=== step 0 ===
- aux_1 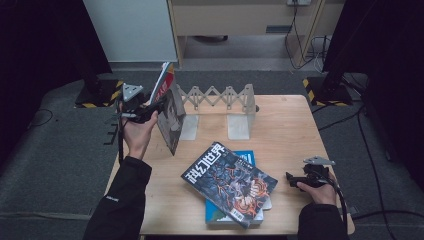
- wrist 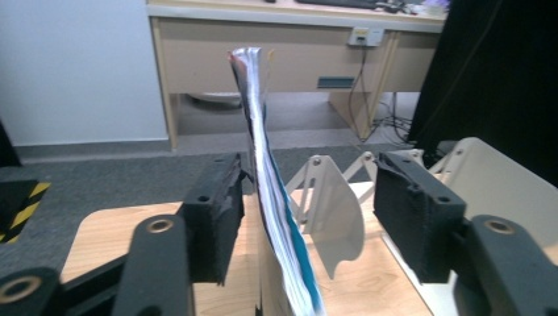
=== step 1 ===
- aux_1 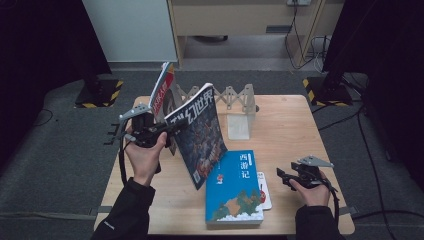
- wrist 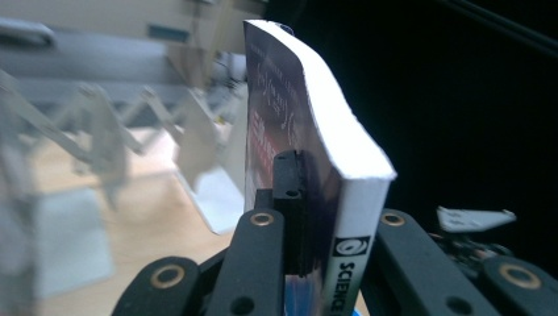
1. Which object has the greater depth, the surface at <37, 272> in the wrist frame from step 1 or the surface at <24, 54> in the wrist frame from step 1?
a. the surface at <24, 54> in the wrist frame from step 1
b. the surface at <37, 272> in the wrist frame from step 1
a
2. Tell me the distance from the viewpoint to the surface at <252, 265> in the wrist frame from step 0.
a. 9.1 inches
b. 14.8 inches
b
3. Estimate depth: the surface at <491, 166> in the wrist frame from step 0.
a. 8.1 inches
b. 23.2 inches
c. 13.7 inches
c
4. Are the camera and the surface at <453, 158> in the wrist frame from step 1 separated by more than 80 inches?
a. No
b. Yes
a
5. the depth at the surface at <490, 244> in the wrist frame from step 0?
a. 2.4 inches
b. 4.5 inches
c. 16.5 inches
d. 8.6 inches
a
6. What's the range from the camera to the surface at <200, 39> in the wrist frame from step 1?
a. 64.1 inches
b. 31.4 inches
a
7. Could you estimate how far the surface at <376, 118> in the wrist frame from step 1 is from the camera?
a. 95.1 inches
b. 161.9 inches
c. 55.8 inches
c
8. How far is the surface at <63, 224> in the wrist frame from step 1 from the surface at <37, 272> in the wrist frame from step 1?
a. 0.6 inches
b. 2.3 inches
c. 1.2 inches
b
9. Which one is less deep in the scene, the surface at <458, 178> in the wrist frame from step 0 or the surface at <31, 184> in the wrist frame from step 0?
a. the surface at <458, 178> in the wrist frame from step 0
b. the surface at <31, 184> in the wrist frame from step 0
a
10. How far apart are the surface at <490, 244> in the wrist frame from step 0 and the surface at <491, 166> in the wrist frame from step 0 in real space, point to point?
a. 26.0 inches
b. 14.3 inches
b
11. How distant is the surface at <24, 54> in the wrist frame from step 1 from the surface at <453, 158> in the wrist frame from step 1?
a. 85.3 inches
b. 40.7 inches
a
